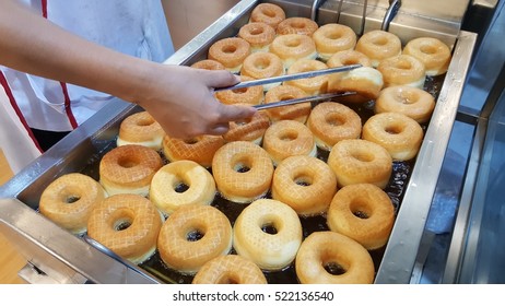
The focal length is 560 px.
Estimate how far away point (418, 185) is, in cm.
59.7
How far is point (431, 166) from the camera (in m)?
0.61
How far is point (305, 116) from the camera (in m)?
0.74
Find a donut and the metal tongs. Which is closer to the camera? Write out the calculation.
Donut: pixel (333, 260), depth ~ 59.1 cm
Metal tongs: pixel (293, 78), depth ~ 69.8 cm
Comparison: 59.1 < 69.8
Closer to the camera: donut
